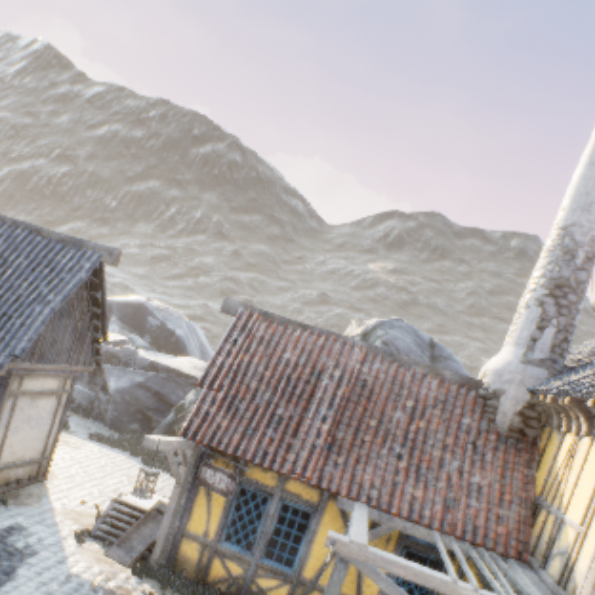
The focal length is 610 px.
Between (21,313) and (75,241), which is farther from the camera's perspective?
(75,241)

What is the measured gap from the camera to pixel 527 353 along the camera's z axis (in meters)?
12.9

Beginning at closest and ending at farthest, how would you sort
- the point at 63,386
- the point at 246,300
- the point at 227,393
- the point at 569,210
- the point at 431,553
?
the point at 431,553 < the point at 227,393 < the point at 569,210 < the point at 63,386 < the point at 246,300

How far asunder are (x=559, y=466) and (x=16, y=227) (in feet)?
40.9

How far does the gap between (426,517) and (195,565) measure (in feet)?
15.0

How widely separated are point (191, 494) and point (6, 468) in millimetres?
4626

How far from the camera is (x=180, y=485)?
1150 cm

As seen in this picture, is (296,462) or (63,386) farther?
(63,386)

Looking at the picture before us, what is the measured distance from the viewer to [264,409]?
12159 millimetres

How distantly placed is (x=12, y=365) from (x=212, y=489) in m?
4.98

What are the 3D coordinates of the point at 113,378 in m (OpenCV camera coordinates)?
(-7.78, 3.48, 24.65)

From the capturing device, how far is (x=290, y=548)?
11268 mm

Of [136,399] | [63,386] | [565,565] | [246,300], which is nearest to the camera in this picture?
[565,565]

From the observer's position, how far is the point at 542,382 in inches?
490

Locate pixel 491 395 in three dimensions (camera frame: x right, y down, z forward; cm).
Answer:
(389, 212, 1289)

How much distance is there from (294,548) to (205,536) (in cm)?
179

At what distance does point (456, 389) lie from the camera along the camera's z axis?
13167 millimetres

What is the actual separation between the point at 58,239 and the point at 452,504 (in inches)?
404

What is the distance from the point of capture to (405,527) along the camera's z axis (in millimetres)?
10811

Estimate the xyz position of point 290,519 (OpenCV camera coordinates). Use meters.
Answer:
(-0.15, 4.33, 11.35)

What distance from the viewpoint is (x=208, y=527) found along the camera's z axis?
1147 centimetres

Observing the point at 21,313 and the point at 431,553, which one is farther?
the point at 21,313

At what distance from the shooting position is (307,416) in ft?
40.1
